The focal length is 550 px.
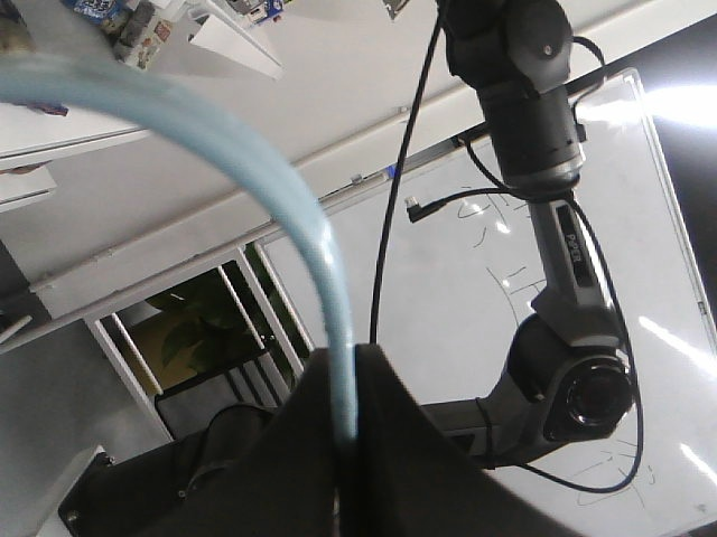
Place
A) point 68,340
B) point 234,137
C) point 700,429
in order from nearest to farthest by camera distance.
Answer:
point 234,137, point 700,429, point 68,340

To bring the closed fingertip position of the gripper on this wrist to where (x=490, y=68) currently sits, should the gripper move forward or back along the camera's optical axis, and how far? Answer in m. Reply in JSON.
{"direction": "forward", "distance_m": 0.259}

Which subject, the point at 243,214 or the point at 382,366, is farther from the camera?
the point at 243,214

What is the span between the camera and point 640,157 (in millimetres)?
1157

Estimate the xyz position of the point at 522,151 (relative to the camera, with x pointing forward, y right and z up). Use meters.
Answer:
(0.396, 0.128, 0.067)

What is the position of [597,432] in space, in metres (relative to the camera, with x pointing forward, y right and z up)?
(0.432, 0.199, -0.147)

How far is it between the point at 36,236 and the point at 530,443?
1431 millimetres

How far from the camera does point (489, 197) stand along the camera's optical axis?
1173 millimetres

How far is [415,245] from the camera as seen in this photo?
119.8 cm

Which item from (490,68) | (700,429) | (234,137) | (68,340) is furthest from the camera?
(68,340)

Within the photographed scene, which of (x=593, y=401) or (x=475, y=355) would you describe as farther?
(x=475, y=355)

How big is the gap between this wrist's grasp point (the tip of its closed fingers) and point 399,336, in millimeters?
1152

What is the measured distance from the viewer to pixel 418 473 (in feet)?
0.230

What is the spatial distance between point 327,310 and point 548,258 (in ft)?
1.212

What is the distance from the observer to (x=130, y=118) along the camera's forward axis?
2.81 inches

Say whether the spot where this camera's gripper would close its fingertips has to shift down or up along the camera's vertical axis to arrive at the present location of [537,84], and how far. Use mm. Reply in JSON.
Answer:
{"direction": "up", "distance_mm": 140}

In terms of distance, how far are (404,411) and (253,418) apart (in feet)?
1.398

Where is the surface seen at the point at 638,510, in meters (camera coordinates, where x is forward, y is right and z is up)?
(1.378, 0.737, -0.667)

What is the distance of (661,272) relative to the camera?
3.983 ft

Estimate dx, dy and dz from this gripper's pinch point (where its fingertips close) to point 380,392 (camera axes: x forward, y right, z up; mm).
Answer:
(-28, 6, 5)

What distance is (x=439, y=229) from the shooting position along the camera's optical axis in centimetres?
118.9

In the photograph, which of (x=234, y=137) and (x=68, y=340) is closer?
(x=234, y=137)

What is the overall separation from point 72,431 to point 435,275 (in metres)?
1.178

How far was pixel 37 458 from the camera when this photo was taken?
1460 mm

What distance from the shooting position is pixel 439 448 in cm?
7.7

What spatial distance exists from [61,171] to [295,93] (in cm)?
63.3

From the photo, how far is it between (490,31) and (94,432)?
1755mm
